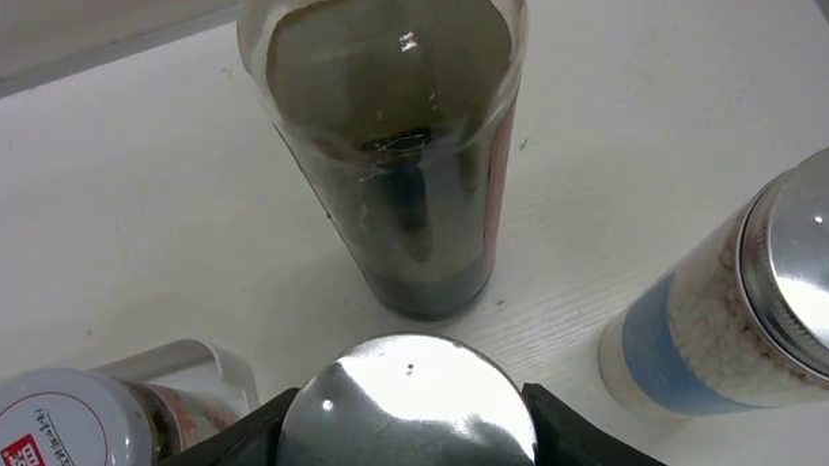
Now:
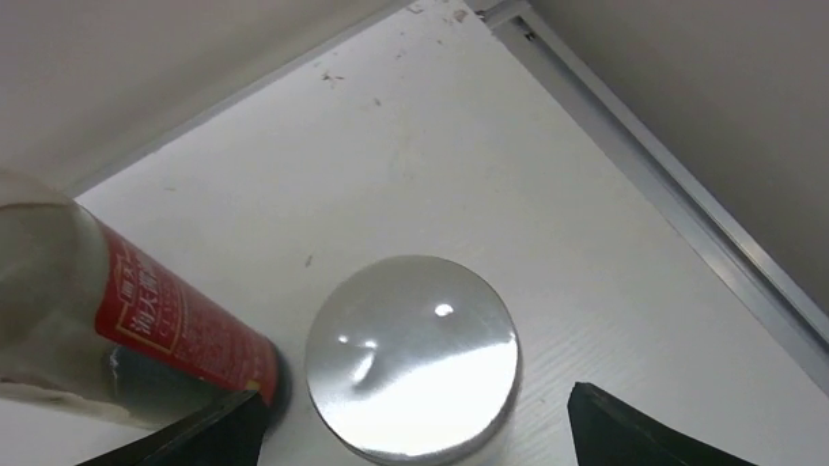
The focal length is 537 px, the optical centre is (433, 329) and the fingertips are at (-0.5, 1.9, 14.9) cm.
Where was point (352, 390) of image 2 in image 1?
[828, 278]
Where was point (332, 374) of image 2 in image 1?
[802, 254]
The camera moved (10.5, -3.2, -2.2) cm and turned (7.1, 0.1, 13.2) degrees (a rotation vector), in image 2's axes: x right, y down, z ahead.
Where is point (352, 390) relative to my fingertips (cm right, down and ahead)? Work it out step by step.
In image 1: (828, 278)
Lens distortion: small
Corrected for the turn = (828, 278) rotated by (-7.1, -0.1, -13.2) degrees = (807, 257)
Shift in x = 807 - 352 = 455 px
Pixels from centre = 807 - 433 = 374 px
Depth = (focal length * move right - pixels from centre * move ahead) / shift = (537 * 10.5 - 374 * (-2.2)) / 455 = (5638.5 - (-822.8)) / 455 = 6461.3 / 455 = 14.2 cm
Right of the camera = (x - centre x) * depth / focal length = (352 - 433) * 14.2 / 537 = -2.1 cm
Down from the camera = (y - centre y) * depth / focal length = (390 - 329) * 14.2 / 537 = 1.6 cm
Offset = (right, down, depth) - fingertips = (-2.1, 1.6, 14.2) - (-0.5, 1.9, 14.9) = (-1.6, -0.3, -0.7) cm
Between the fingers? yes
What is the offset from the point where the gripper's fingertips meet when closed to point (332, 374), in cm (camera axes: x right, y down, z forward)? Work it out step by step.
In image 1: (802, 254)
Lens distortion: small
Corrected for the turn = (802, 254) rotated by (-7.1, -0.1, -13.2) degrees = (775, 240)
Shift in x = 775 - 332 = 443 px
Pixels from centre = 775 - 433 = 342 px
Depth = (focal length * move right - pixels from centre * move ahead) / shift = (537 * 10.5 - 342 * (-2.2)) / 443 = (5638.5 - (-752.4)) / 443 = 6390.9 / 443 = 14.4 cm
Right of the camera = (x - centre x) * depth / focal length = (332 - 433) * 14.4 / 537 = -2.7 cm
Down from the camera = (y - centre y) * depth / focal length = (374 - 329) * 14.4 / 537 = 1.2 cm
Offset = (right, down, depth) - fingertips = (-2.7, 1.2, 14.4) - (-0.5, 1.9, 14.9) = (-2.2, -0.7, -0.5) cm
Between the fingers? maybe
